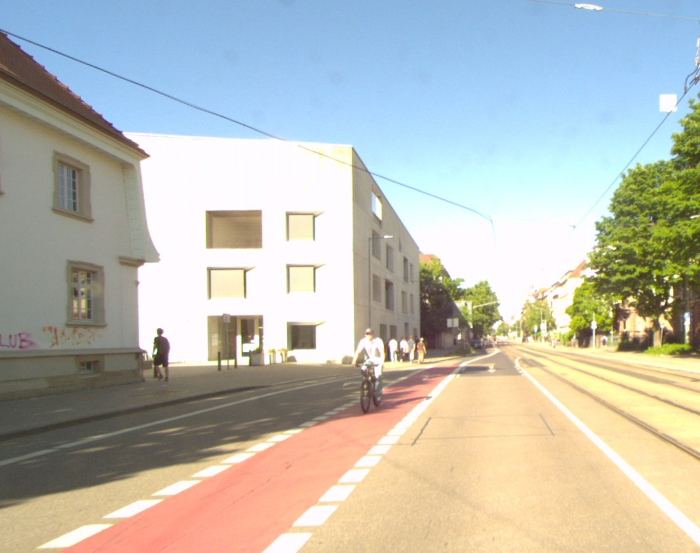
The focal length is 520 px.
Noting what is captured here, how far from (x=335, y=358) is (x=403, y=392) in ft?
59.0

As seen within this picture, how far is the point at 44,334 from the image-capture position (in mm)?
17556

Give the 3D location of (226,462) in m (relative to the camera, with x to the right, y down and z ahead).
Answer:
(-1.61, 2.67, 7.98)

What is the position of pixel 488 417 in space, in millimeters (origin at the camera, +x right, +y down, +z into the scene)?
(2850, 2898, 10235)

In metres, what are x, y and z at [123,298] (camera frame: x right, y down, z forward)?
(-7.05, 0.89, 20.63)

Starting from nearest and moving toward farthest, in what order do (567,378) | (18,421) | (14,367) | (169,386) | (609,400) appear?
(609,400) → (18,421) → (14,367) → (567,378) → (169,386)

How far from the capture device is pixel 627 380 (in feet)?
52.8

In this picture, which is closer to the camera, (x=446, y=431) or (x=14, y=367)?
(x=446, y=431)

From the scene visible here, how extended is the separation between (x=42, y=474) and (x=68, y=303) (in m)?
10.9

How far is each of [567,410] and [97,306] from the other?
50.2ft

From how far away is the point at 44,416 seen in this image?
550 inches

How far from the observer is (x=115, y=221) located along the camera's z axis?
2065cm

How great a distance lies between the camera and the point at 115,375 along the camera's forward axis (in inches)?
779

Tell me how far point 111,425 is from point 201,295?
78.7 feet

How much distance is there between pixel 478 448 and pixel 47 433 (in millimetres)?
8634

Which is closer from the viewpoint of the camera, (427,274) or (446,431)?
(446,431)

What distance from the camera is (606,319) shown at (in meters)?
60.0

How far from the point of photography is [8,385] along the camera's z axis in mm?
16245

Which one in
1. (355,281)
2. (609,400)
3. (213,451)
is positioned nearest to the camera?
(213,451)

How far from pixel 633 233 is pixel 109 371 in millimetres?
33092

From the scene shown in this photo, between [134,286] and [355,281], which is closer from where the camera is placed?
[134,286]

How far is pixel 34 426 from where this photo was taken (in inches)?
501

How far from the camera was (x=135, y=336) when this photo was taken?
2103cm
